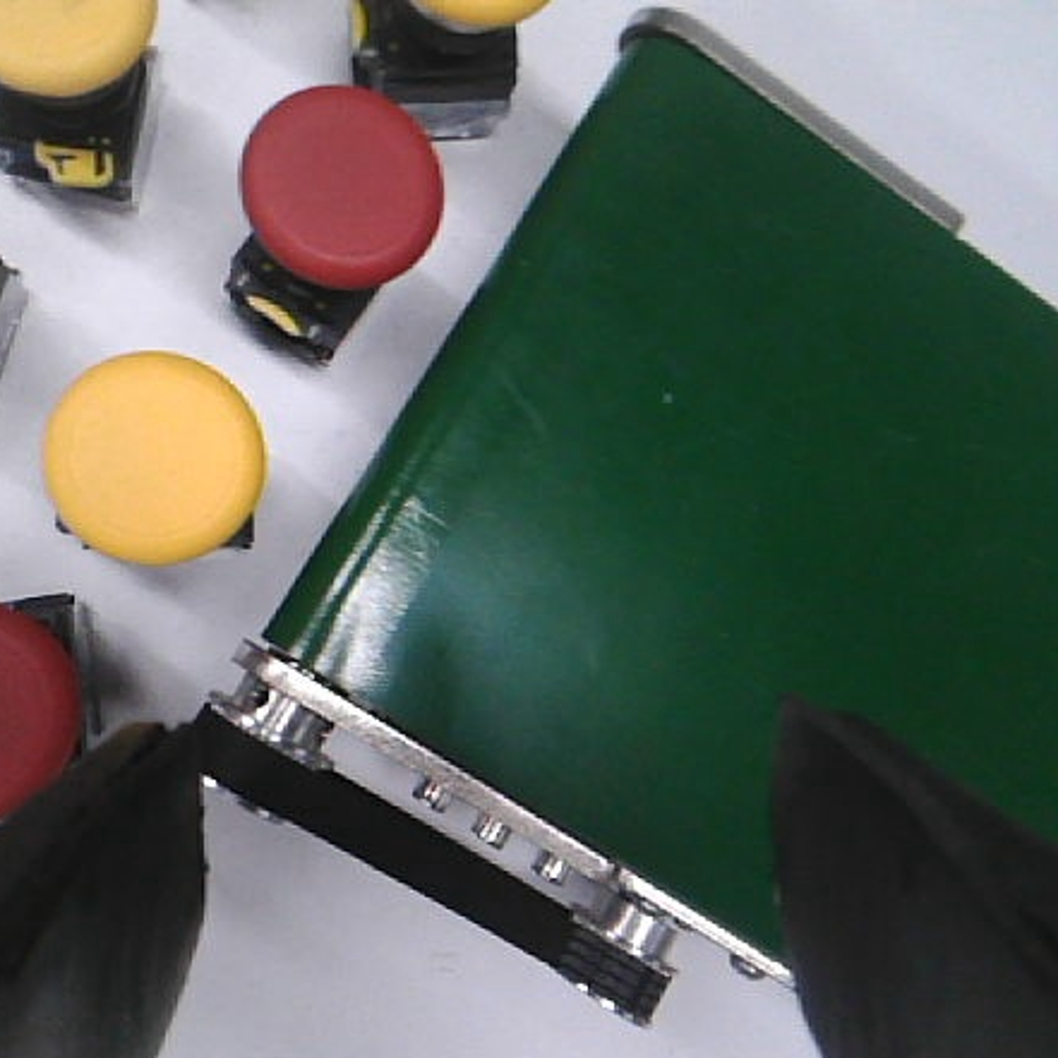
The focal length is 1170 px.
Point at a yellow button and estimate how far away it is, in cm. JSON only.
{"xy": [157, 449], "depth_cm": 21.1}
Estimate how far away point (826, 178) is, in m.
0.25
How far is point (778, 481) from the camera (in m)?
0.24
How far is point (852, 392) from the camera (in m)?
0.25
